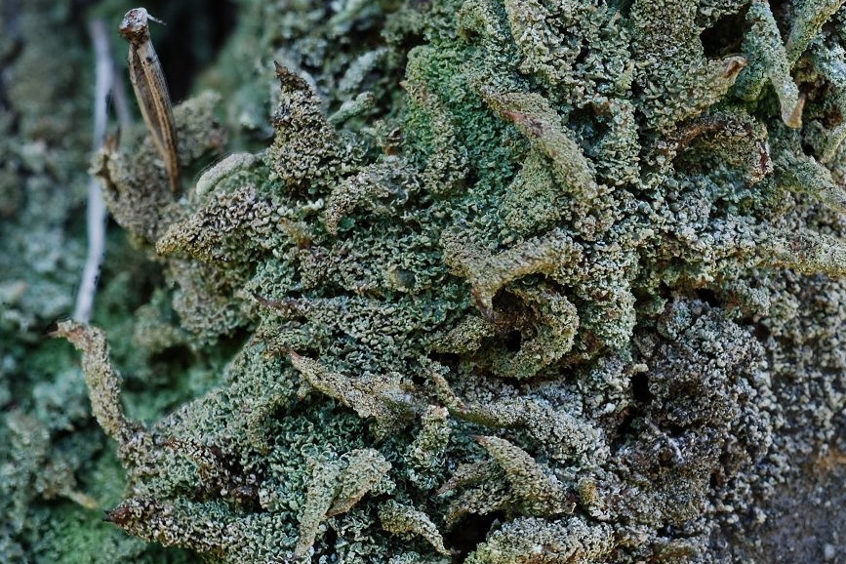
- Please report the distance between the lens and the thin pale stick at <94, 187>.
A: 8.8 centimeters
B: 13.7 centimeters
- A
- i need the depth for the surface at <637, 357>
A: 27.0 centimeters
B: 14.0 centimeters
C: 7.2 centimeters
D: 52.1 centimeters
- C
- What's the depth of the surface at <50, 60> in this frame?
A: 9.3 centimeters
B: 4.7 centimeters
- A
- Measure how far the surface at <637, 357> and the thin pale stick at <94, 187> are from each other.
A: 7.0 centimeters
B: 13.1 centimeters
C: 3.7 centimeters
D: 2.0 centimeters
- C
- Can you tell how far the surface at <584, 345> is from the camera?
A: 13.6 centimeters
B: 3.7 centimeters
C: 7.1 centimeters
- C
